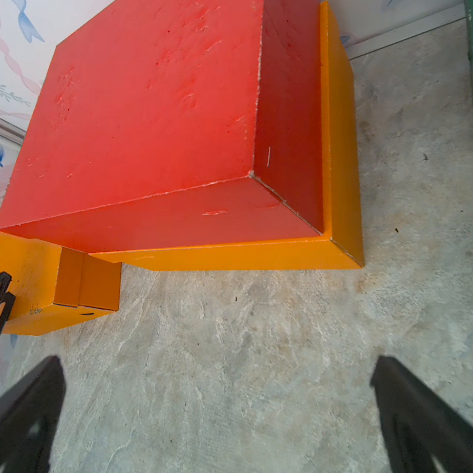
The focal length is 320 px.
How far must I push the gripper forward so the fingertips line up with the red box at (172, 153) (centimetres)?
14.1 cm
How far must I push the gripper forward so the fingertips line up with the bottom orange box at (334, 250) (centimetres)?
16.7 cm
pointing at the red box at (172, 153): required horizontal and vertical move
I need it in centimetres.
3.8 cm left, 1.4 cm up
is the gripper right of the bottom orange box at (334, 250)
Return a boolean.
false
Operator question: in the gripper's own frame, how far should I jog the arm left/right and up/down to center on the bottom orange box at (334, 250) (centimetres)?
9.2 cm right, 7.8 cm down
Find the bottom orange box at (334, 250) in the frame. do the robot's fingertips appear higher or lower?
lower
